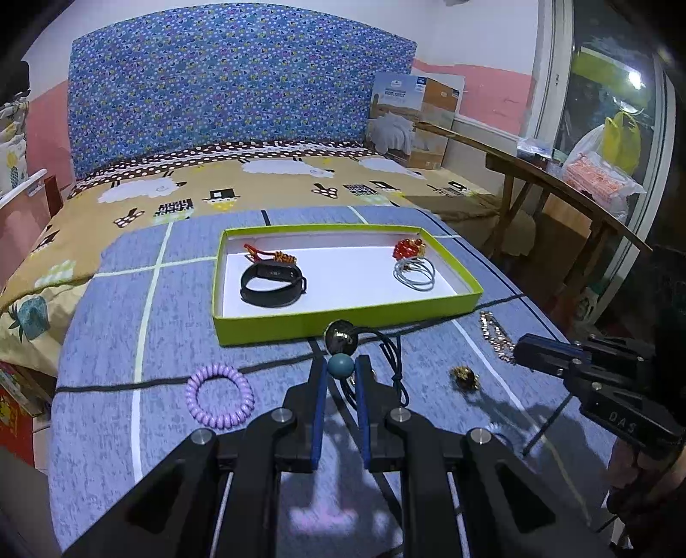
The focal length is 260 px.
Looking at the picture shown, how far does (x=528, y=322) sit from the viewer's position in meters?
0.290

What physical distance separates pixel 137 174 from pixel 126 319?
0.953 metres

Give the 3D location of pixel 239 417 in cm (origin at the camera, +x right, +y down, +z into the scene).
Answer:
(-6.8, 8.4, 15.7)

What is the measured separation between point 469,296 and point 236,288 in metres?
0.249

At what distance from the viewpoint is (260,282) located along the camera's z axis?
10.72 inches

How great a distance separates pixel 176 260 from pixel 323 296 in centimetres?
19.4

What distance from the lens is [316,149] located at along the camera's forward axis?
3.952 feet

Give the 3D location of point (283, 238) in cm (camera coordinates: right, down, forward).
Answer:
(-7.0, -7.1, 32.0)

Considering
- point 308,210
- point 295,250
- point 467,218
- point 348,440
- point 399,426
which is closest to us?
point 399,426

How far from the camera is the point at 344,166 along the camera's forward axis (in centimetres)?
102.4

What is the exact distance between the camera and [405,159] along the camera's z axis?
120.3 cm

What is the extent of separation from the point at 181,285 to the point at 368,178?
0.836 m

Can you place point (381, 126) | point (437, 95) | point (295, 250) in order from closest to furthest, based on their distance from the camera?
point (295, 250), point (437, 95), point (381, 126)

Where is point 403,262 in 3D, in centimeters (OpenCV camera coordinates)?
(8.1, -4.0, 32.5)

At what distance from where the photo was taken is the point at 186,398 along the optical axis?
0.157 metres

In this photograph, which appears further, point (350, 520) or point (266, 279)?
point (266, 279)

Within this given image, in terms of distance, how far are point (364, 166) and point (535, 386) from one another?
3.651 ft

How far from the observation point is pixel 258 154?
103.1 cm

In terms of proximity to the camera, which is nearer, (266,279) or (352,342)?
(352,342)

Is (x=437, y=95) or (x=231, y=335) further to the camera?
(x=437, y=95)

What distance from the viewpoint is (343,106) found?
48.10 inches

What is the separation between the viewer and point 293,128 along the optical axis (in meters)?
1.201

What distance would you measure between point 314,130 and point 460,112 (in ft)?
2.845
